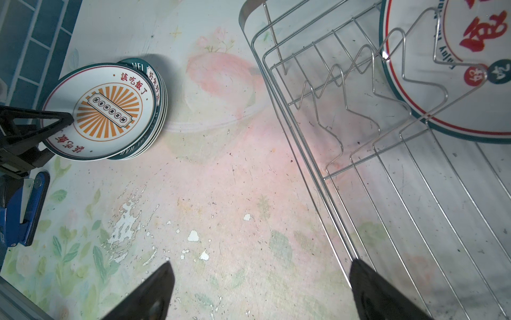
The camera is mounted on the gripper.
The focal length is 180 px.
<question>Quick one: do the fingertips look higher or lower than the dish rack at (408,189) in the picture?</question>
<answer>lower</answer>
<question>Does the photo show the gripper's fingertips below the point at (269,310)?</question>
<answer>no</answer>
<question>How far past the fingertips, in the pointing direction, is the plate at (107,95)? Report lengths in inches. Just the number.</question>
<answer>12.1</answer>
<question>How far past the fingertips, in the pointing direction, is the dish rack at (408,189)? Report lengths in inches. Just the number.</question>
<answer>5.1</answer>
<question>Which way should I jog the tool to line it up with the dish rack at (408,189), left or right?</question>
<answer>right</answer>
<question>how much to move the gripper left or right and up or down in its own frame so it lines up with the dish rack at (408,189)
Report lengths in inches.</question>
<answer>right by 7.6, down by 1.5</answer>
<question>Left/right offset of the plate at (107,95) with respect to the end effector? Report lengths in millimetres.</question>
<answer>left by 288</answer>
